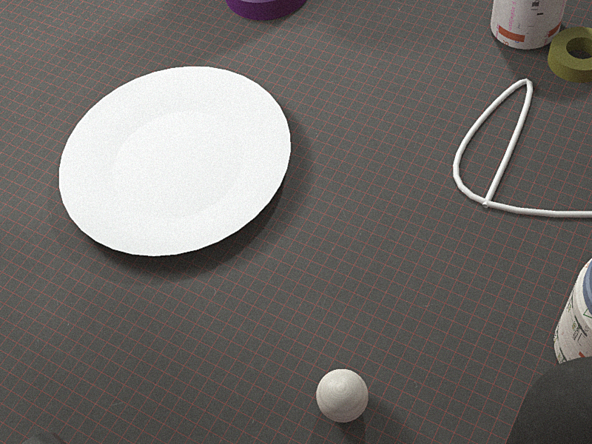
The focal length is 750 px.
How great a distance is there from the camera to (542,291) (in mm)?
668

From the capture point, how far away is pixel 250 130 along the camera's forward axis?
0.80m

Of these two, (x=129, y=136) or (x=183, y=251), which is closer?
(x=183, y=251)

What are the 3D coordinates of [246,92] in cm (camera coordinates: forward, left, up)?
(81.5, 5.4, 14.2)

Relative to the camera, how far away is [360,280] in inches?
27.36

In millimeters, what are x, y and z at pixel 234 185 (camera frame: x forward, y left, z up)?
(765, 63, 38)

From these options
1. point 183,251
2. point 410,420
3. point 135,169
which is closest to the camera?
point 410,420

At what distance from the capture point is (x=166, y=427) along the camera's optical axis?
25.25 inches

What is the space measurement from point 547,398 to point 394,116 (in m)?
0.47

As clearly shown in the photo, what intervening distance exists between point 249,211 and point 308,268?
0.270ft

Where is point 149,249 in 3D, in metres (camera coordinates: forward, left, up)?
(0.719, 0.141, -0.026)

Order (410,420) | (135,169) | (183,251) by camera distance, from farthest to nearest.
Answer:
1. (135,169)
2. (183,251)
3. (410,420)

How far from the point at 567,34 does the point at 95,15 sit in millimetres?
563

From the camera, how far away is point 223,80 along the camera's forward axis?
2.715ft

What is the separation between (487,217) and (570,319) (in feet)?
0.54

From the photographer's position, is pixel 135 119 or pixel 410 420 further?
pixel 135 119

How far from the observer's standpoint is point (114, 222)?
74.8 cm

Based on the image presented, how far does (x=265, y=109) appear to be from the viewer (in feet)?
2.62

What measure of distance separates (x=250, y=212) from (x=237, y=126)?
0.12m

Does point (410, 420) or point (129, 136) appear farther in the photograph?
point (129, 136)

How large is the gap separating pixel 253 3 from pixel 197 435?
0.50m

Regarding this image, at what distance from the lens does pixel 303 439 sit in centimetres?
62.2

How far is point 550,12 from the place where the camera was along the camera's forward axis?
0.77 metres
